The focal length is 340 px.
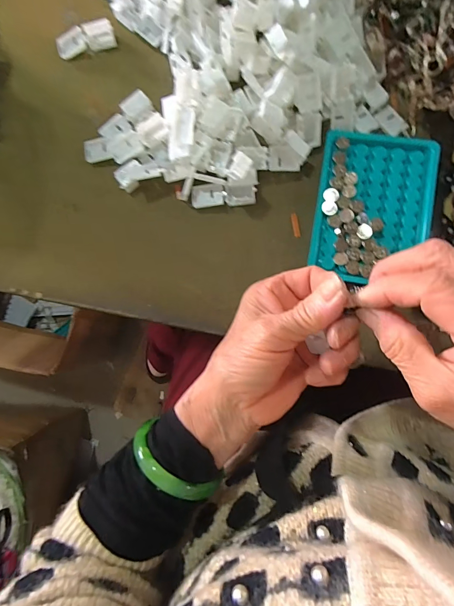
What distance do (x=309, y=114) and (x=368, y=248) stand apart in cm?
12.5

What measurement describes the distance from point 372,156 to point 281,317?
0.19 metres

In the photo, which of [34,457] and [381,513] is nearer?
[381,513]

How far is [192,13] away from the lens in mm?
298

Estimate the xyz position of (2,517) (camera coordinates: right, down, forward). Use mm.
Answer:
(-422, 403, 640)

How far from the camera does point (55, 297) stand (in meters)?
0.31

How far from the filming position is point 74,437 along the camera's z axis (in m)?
0.95

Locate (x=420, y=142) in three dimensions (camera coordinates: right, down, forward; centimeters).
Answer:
(16.8, -13.9, 29.5)

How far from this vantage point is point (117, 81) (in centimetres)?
33.5

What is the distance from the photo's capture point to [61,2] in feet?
1.13

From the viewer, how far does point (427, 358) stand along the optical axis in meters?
0.17

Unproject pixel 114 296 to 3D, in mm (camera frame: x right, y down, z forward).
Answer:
(-102, -6, 308)

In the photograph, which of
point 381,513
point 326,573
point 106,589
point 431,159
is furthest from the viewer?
point 431,159

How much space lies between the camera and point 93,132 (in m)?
0.33

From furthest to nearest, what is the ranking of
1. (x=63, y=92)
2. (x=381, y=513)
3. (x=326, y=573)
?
(x=63, y=92)
(x=381, y=513)
(x=326, y=573)

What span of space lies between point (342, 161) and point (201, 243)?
142 millimetres

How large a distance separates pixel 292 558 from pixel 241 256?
0.22 metres

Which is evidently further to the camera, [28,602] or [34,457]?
[34,457]

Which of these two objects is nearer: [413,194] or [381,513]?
[381,513]

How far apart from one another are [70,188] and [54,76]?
120 mm

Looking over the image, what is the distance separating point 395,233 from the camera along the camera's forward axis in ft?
0.95

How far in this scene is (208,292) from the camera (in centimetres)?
30.4

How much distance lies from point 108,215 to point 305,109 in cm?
19.8
